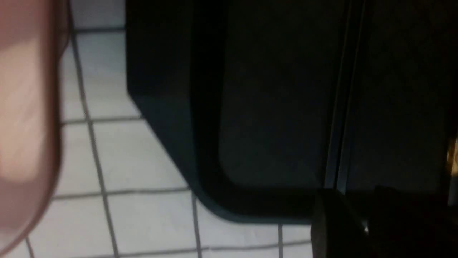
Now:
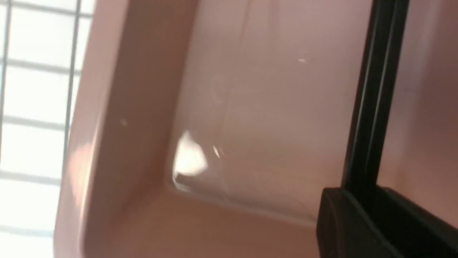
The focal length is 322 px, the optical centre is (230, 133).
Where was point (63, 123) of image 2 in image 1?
out of view
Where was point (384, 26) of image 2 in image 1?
moved
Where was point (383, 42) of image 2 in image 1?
moved
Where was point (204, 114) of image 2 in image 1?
out of view
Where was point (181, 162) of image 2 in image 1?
out of view
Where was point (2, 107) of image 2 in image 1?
out of view
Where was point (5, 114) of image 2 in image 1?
out of view
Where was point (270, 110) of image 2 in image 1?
out of view
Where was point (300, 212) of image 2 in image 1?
out of view
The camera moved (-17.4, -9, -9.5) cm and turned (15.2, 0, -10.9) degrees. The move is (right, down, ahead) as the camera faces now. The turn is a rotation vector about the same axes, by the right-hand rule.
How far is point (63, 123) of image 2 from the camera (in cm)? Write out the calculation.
In image 1: out of view, so can't triangulate
Depth by eye ≈ 24.2 cm
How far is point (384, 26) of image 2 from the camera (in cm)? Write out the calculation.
In image 1: it moved, so can't triangulate
Depth by eye ≈ 10.1 cm
